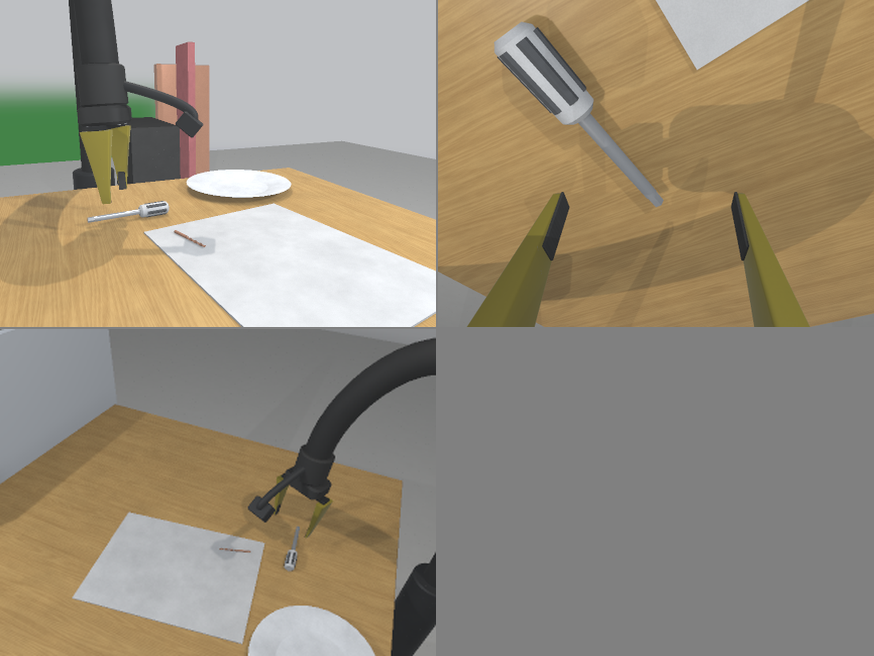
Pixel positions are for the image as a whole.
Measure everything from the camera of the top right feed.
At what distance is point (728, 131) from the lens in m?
0.174

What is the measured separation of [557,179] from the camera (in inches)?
7.72

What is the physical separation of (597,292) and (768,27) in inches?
10.99

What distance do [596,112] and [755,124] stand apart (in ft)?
0.308

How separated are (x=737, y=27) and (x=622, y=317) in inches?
12.91

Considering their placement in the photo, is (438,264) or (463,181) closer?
(463,181)

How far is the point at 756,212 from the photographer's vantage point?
22.3 centimetres

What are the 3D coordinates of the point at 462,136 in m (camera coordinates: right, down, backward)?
(-0.113, -0.016, -0.173)

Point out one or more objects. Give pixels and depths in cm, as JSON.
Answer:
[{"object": "screwdriver", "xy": [562, 93], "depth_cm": 13.4}]

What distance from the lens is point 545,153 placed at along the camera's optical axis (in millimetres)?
182

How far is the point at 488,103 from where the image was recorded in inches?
6.29

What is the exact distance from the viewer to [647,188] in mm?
183

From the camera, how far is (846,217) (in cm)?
22.9

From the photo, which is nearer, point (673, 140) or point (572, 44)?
point (572, 44)

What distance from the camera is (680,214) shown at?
0.727 ft

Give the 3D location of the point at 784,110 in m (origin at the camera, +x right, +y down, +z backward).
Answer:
(0.075, -0.031, -0.165)

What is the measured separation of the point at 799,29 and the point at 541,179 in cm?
17.6
